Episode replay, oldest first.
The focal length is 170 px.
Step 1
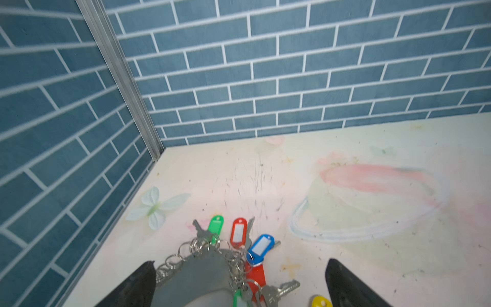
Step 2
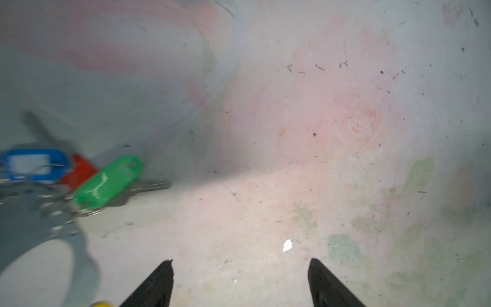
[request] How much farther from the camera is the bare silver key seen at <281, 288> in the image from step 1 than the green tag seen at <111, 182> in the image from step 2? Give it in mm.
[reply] 68
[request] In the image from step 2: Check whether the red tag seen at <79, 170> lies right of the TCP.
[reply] nope
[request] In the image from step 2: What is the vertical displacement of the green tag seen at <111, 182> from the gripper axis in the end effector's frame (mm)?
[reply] up 19
